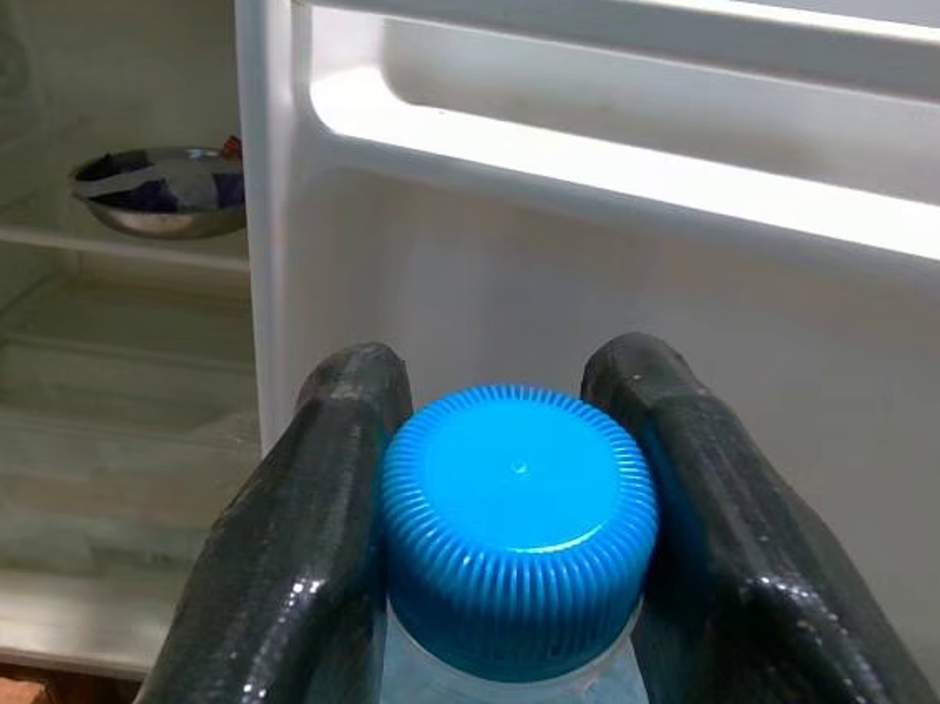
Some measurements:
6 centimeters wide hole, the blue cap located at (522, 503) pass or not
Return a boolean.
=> true
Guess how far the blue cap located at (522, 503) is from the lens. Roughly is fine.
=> Approximately 3 inches.
